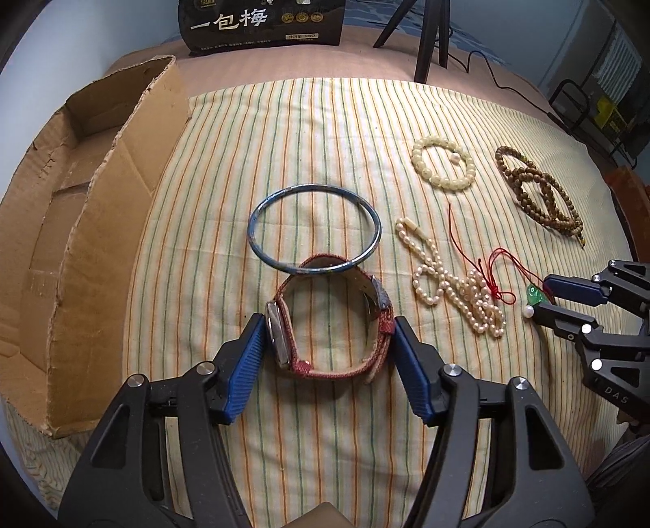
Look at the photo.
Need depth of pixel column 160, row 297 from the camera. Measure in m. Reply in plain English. Its depth is about 0.117 metres.
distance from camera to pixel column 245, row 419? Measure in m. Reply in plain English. About 0.099 metres.
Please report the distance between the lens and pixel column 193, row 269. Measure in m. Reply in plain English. Depth: 0.125 metres.
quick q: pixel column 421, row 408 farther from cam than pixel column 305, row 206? No
